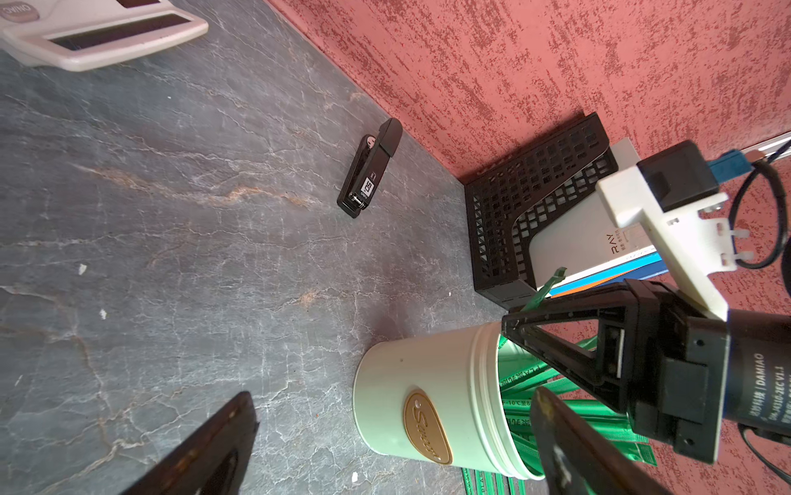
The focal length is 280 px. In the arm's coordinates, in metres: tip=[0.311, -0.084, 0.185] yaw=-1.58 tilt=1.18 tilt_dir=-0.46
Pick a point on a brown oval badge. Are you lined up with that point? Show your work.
Brown oval badge: pixel (421, 420)
Spot straight below the gripper: (218, 409)
Gap right in the picture ~ 0.126 m
Gap up in the picture ~ -0.007 m
Picture right, in the arm's axes = (cos(yaw), sin(yaw)) = (cos(-1.58), sin(-1.58)) = (-0.009, -1.000)
Picture up, in the arm's axes = (-sin(yaw), cos(yaw)) = (1.000, -0.009)
Move = gap right * picture right + gap up * picture up = 0.126 * (-0.009, -1.000) + (-0.007) * (1.000, -0.009) = (-0.008, -0.126) m
Goal = tip + move = (0.311, -0.084) + (-0.008, -0.126) = (0.303, -0.210) m
Distance to move = sqrt((-0.008)**2 + (-0.126)**2) = 0.126 m
Lined up (within 0.02 m)? 0.126 >= 0.02, so no
